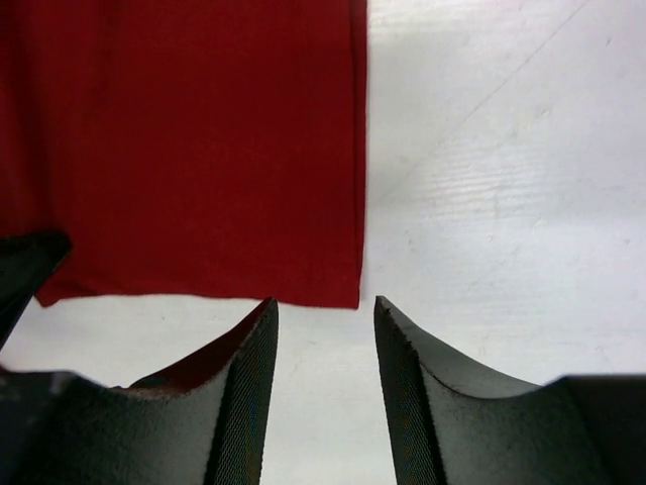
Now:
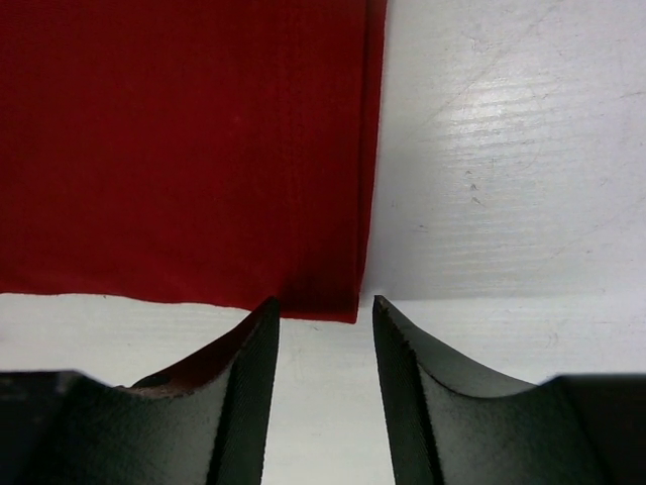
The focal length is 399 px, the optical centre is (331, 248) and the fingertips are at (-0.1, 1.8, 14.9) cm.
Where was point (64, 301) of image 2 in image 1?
[146, 299]
